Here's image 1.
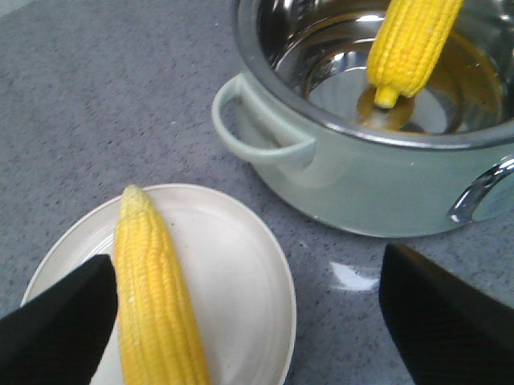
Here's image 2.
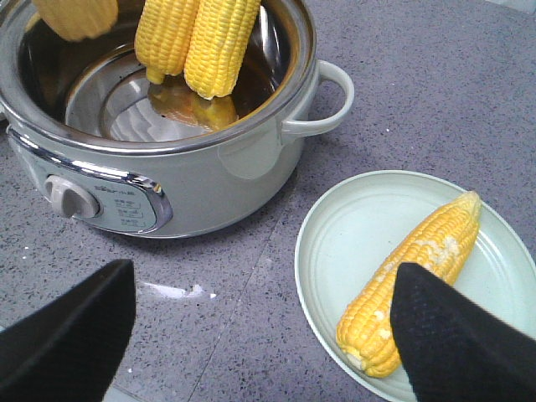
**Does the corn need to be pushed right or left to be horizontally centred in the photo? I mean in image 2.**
right

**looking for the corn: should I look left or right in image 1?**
right

